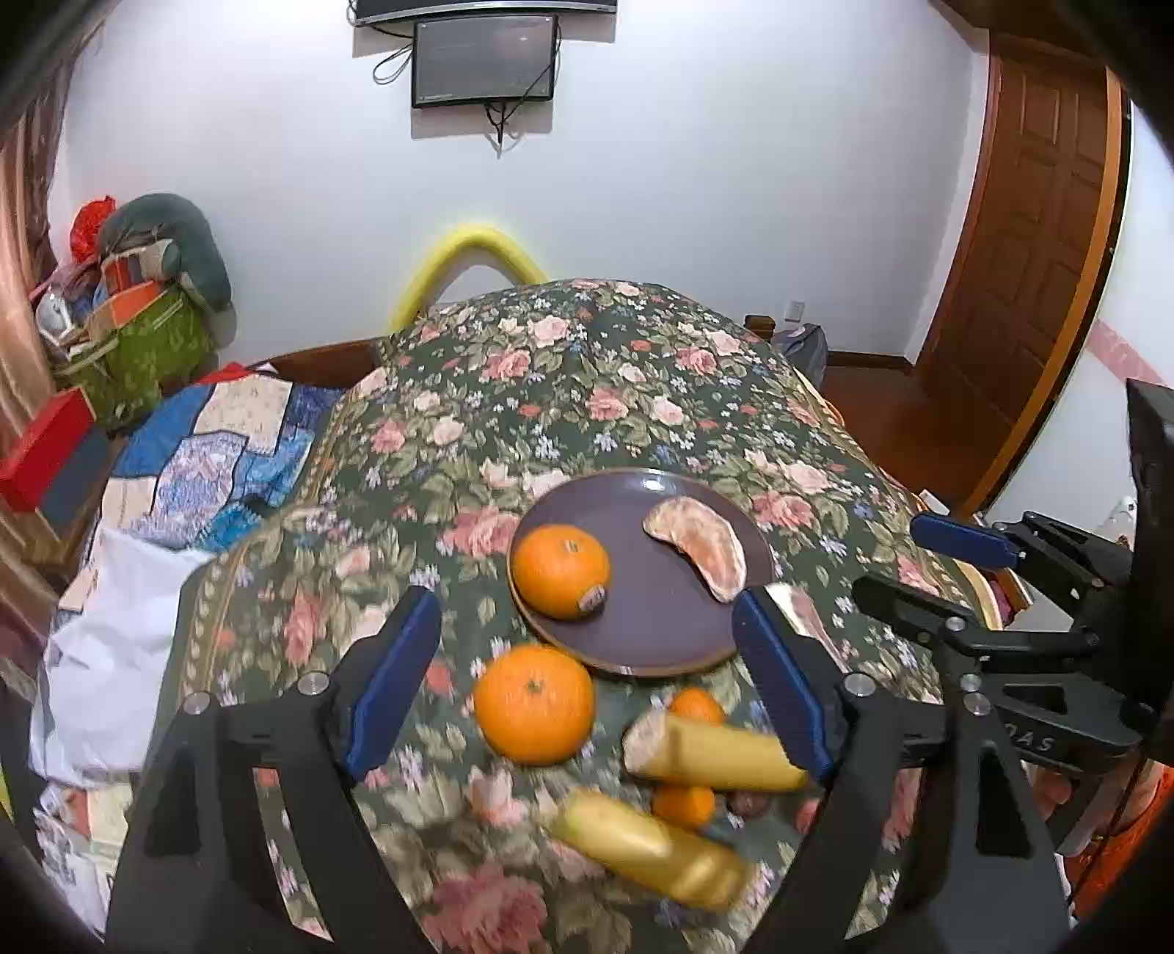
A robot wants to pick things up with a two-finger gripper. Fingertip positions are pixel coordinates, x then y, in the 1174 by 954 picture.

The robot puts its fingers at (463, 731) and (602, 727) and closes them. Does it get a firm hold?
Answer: Yes

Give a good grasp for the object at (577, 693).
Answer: [[458, 691], [608, 732]]

